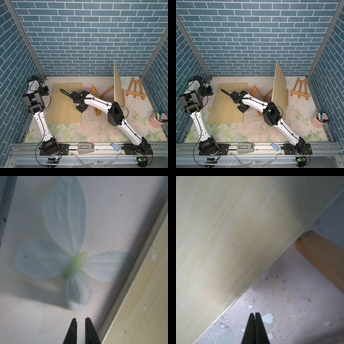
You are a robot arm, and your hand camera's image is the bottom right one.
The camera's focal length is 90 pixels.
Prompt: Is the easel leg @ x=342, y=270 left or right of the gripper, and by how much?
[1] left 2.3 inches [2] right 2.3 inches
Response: 2

